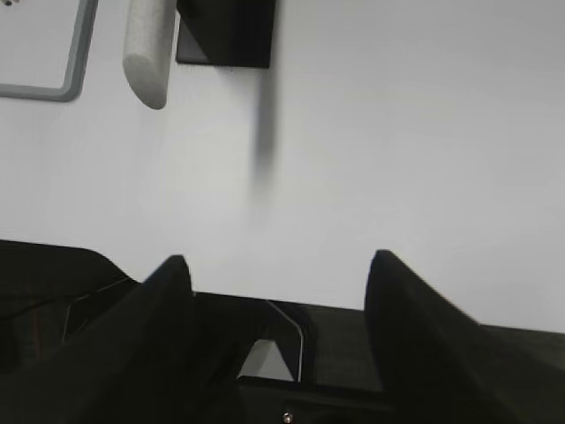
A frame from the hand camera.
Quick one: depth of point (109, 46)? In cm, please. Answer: 37.6 centimeters
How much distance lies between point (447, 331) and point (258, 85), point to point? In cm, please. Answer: 30.7 centimeters
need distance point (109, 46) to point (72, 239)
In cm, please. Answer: 16.7 centimeters
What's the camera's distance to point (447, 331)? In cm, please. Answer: 7.8 centimeters
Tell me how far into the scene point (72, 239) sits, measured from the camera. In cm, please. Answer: 35.6 centimeters
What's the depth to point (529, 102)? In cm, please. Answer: 33.4 centimeters
